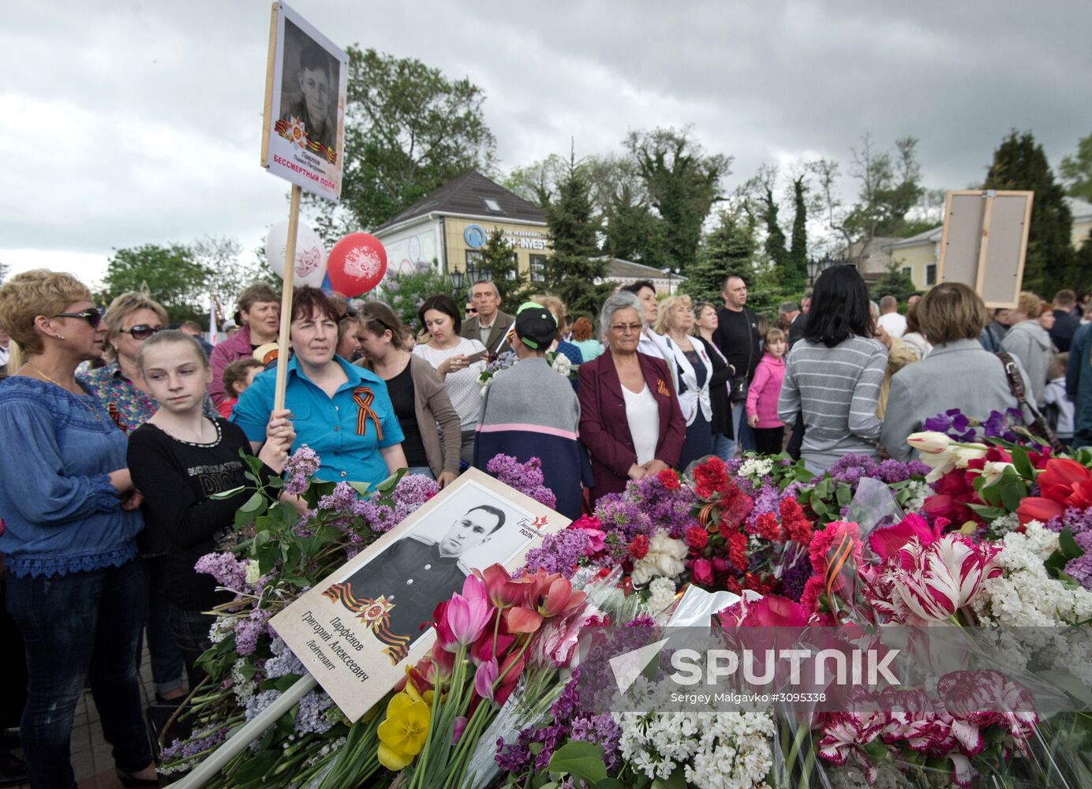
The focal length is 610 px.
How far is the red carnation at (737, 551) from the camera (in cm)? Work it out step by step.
Opposite edges: (736, 531), (739, 569)
Actual size ≈ 9.2 cm
Size in pixels = √((739 − 736)² + (569 − 531)²) = 38 px
Depth = focal length × actual size ÷ size in pixels = 610 × 9.2 ÷ 38 = 147.7 cm
